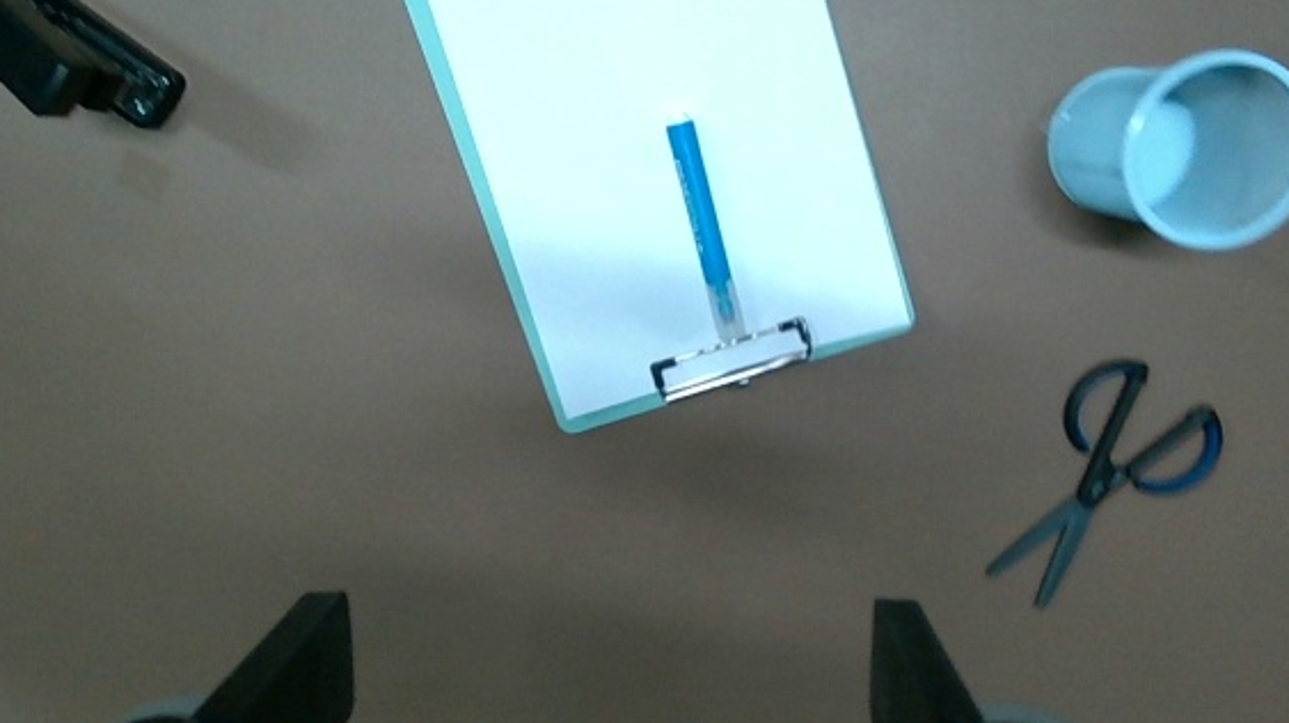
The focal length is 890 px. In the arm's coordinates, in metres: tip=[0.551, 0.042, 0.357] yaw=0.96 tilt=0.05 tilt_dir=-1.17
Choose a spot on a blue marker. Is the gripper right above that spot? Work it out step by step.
Blue marker: pixel (681, 133)
Spot straight below the gripper: (671, 302)
Gap right in the image ≈ 0.007 m
Gap up in the image ≈ 0.096 m
Image right, in the arm's axes = (cos(yaw), sin(yaw)) = (cos(0.96), sin(0.96)) = (0.574, 0.819)
Image up, in the arm's axes = (-sin(yaw), cos(yaw)) = (-0.819, 0.574)
Move = gap right × image right + gap up × image up = 0.007 × (0.574, 0.819) + 0.096 × (-0.819, 0.574) = (-0.075, 0.061) m
Target = tip + move = (0.551, 0.042) + (-0.075, 0.061) = (0.476, 0.103) m
Length of the move = √((-0.075)² + 0.061²) = 0.097 m
Lined up (within 0.02 m)? 0.097 ≥ 0.02, so no
